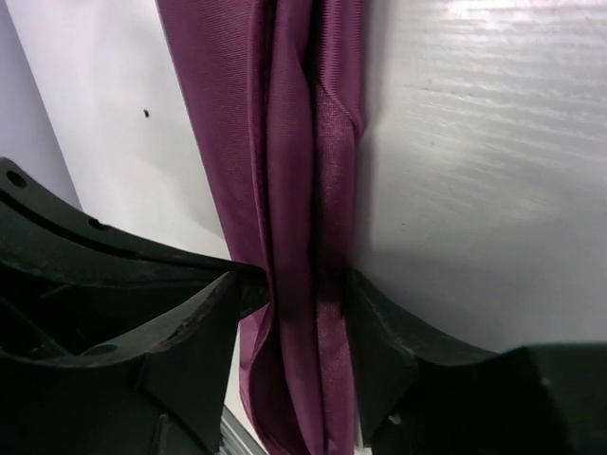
Between the surface at (507, 95) and the surface at (40, 25), the one closer to the camera is the surface at (507, 95).
From where the picture was taken, the table at (474, 143) is about 0.09 metres away.
Of the surface at (538, 138) and the surface at (336, 412), the lower depth value goes to the surface at (538, 138).
